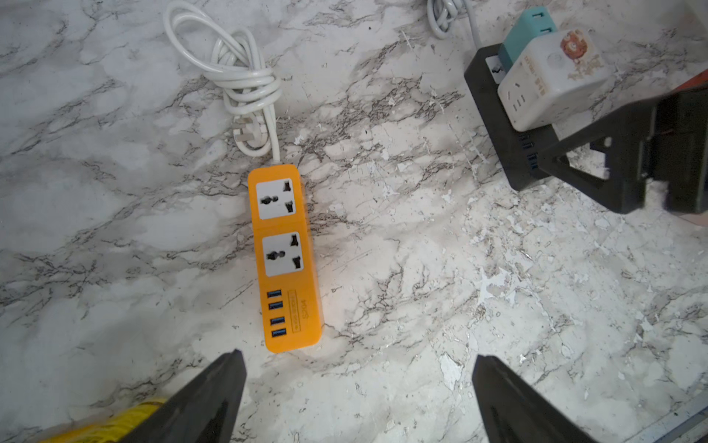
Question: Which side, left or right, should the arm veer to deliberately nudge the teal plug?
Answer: right

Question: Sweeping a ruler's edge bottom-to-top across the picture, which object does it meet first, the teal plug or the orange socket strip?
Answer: the orange socket strip

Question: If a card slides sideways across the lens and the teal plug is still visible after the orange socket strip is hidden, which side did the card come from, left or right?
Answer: left

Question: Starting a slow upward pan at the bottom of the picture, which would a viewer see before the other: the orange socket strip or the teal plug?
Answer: the orange socket strip

